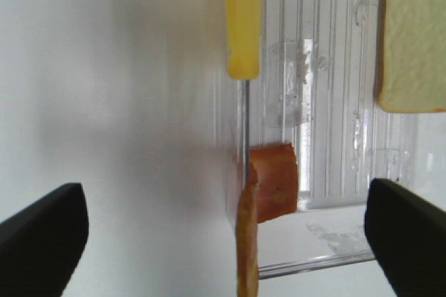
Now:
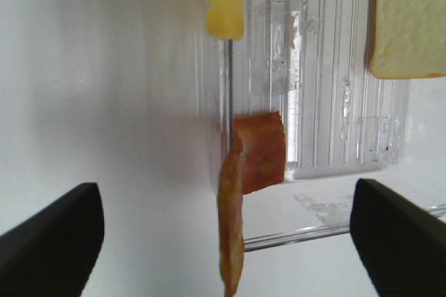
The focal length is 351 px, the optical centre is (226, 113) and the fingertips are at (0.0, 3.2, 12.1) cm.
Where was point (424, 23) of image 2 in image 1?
[429, 62]
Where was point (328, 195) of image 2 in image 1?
[339, 225]
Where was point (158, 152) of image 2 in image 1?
[176, 181]
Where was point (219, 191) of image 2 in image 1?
[237, 220]
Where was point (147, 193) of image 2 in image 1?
[164, 220]
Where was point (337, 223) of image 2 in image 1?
[348, 252]
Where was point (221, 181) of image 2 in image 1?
[239, 210]
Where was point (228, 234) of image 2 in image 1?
[245, 261]
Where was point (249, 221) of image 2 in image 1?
[263, 250]
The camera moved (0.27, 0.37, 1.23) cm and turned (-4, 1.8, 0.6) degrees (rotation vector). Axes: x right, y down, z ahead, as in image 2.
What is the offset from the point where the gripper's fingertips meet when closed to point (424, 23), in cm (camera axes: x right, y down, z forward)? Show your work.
In image 1: (429, 62)
Lens distortion: small, but the shift is too small to rely on once the turn is undone
Depth by eye ≈ 17.7 cm
Right of the camera ≈ 9.8 cm
Down from the camera ≈ -4.5 cm
Offset = (right, down, depth) - fingertips = (9.8, -4.5, 17.7) - (0.0, 3.2, 12.1) = (9.8, -7.7, 5.6) cm
Between the fingers? no
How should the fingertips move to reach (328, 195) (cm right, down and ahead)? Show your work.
In image 1: (339, 225)
Lens distortion: small
Without the rotation = (339, 225) rotated by (4, -1.8, -0.6) degrees = (326, 197)
Disparity in x = 326 - 328 = -2 px, too small to triangulate
Depth by eye ≈ 20.6 cm
Right of the camera = (x - centre x) · depth / focal length = (328 - 226) · 20.6 / 351 = 6.0 cm
Down from the camera = (y - centre y) · depth / focal length = (195 - 113) · 20.6 / 351 = 4.8 cm
Offset = (right, down, depth) - fingertips = (6.0, 4.8, 20.6) - (0.0, 3.2, 12.1) = (6.0, 1.6, 8.5) cm
Between the fingers? no
